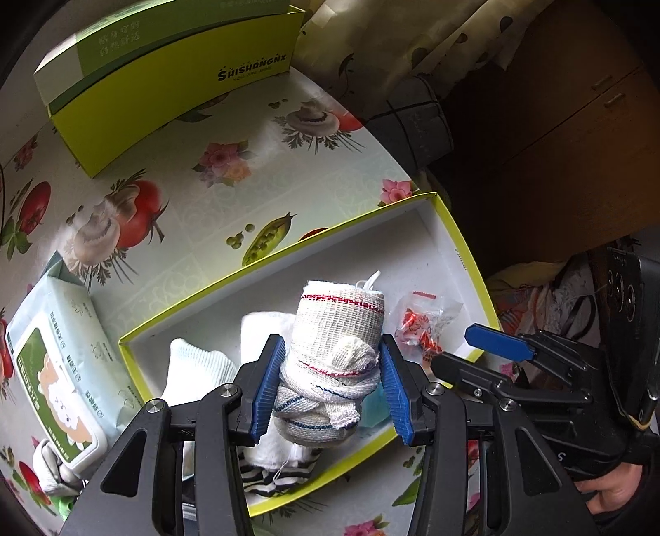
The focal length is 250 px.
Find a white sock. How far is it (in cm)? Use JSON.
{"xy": [328, 371], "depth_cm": 9.4}
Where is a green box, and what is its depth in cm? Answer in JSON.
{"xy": [173, 86], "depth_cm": 15.4}
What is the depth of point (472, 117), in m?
0.59
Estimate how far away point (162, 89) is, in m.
0.15
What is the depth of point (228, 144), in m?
0.20
